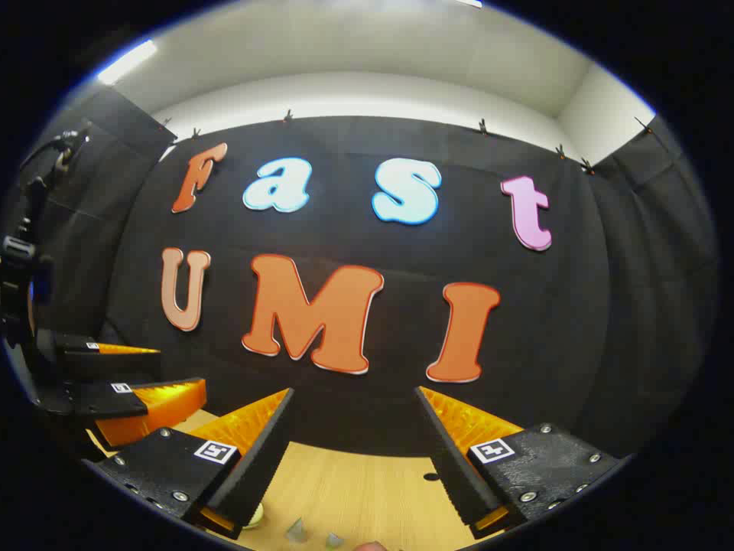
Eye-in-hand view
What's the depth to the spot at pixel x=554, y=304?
About 50.4 centimetres from the camera.
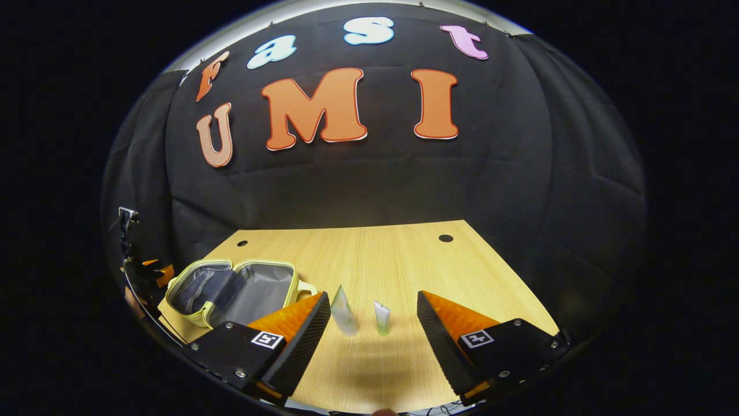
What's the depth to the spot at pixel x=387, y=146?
About 54.0 centimetres from the camera.
